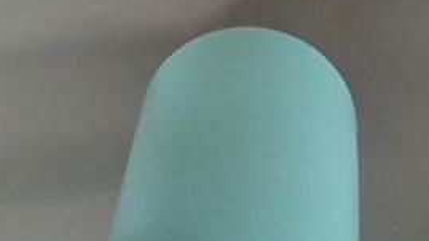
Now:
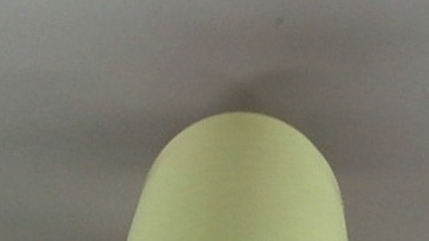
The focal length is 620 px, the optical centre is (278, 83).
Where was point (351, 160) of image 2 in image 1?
out of view
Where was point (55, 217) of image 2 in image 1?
out of view
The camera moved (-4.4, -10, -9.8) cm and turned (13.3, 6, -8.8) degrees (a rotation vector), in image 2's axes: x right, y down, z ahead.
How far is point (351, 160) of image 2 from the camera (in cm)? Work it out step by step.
In image 1: out of view, so can't triangulate
Estimated depth ~ 30.5 cm
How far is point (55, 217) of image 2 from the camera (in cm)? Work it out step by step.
In image 1: out of view, so can't triangulate
Estimated depth ~ 31.2 cm
